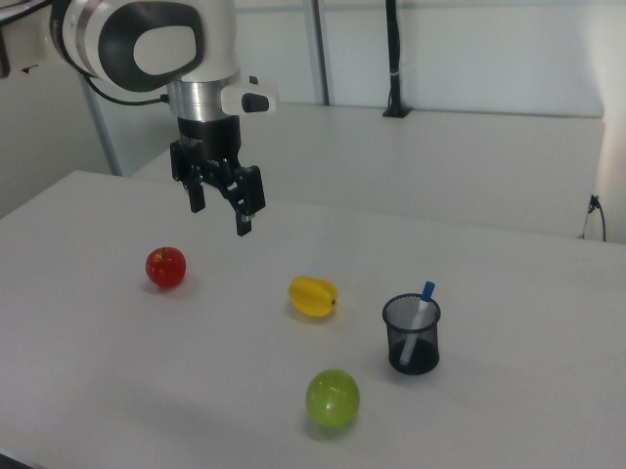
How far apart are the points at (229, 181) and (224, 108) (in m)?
0.103
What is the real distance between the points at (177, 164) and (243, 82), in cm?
17.5
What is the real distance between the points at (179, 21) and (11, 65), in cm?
18.3
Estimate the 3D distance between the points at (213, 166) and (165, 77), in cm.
16.6
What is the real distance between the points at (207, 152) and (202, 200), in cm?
13.7
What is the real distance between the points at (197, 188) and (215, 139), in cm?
13.3
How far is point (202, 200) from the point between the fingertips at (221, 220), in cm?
4.6
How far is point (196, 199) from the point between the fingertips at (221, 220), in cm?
4.8
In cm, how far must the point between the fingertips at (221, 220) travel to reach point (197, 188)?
5.7
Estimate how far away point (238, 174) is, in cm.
73.1
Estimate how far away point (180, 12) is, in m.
0.598
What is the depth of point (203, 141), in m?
0.713
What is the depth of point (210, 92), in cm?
67.4
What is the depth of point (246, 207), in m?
0.752
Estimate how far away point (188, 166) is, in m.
0.829
